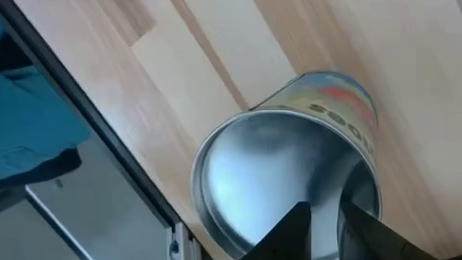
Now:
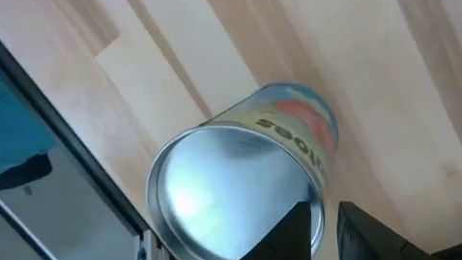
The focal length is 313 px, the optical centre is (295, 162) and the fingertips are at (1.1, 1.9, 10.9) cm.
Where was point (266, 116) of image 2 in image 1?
[316, 101]
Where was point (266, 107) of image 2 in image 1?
[311, 93]
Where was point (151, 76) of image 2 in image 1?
[186, 67]
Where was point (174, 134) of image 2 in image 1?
[219, 122]
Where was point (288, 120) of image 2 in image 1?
[337, 106]
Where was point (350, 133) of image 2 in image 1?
[391, 125]
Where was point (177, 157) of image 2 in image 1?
[222, 144]
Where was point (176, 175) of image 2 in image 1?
[221, 164]
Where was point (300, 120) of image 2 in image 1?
[348, 106]
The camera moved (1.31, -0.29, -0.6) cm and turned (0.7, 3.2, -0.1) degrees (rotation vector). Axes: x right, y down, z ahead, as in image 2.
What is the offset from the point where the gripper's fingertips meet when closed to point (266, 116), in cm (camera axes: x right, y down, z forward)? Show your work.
Same point in image 1: (316, 101)
Lens distortion: small
Corrected for the turn = (316, 101) rotated by (-0.7, -3.2, 0.1) degrees = (299, 105)
Parallax in x = 299 − 266 = 33 px
Pixels from centre = 299 − 295 = 4 px
Depth = (focal length × move right − pixels from centre × move ahead) / parallax = (313 × 1.31 − 4 × (-0.6)) / 33 = (410.03 − (-2.4)) / 33 = 412.43 / 33 = 12.5 cm
Right of the camera = (x − centre x) × depth / focal length = (266 − 295) × 12.5 / 313 = -1.2 cm
Down from the camera = (y − centre y) × depth / focal length = (116 − 162) × 12.5 / 313 = -1.8 cm
Offset = (right, down, depth) − fingertips = (-1.2, -1.8, 12.5) − (1.1, 1.9, 10.9) = (-2.3, -3.7, 1.6) cm
Between the fingers? no
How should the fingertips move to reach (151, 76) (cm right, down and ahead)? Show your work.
Same point in image 1: (186, 67)
Lens distortion: small
Corrected for the turn = (186, 67) rotated by (-0.7, -3.2, 0.1) degrees = (167, 69)
Parallax in x = 167 − 151 = 16 px
Pixels from centre = 167 − 295 = -128 px
Depth = (focal length × move right − pixels from centre × move ahead) / parallax = (313 × 1.31 − (-128) × (-0.6)) / 16 = (410.03 − 76.8) / 16 = 333.23 / 16 = 20.8 cm
Right of the camera = (x − centre x) × depth / focal length = (151 − 295) × 20.8 / 313 = -9.6 cm
Down from the camera = (y − centre y) × depth / focal length = (76 − 162) × 20.8 / 313 = -5.7 cm
Offset = (right, down, depth) − fingertips = (-9.6, -5.7, 20.8) − (1.1, 1.9, 10.9) = (-10.7, -7.6, 9.9) cm
Between the fingers? no
